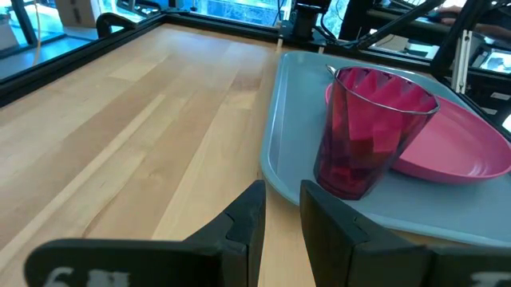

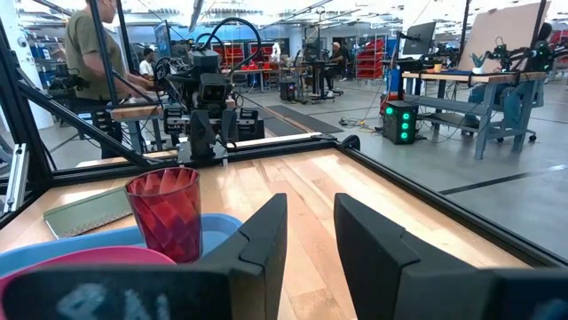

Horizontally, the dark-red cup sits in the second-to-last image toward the right.
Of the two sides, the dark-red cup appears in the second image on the left.
